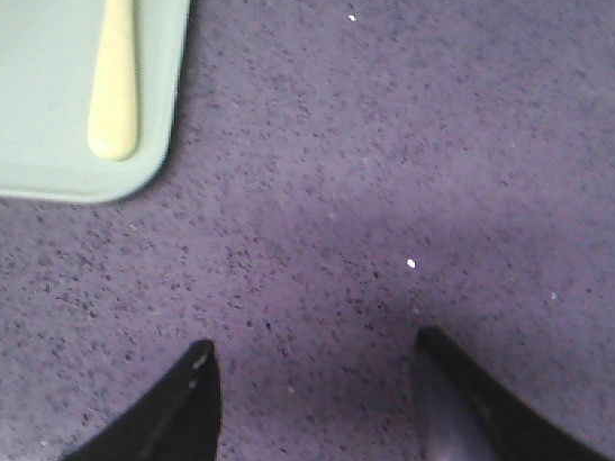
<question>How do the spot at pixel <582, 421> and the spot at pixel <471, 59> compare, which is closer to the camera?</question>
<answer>the spot at pixel <582, 421></answer>
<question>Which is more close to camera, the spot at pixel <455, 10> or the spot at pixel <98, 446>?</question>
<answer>the spot at pixel <98, 446></answer>
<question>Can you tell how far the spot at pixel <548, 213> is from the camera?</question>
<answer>approximately 29.8 centimeters</answer>
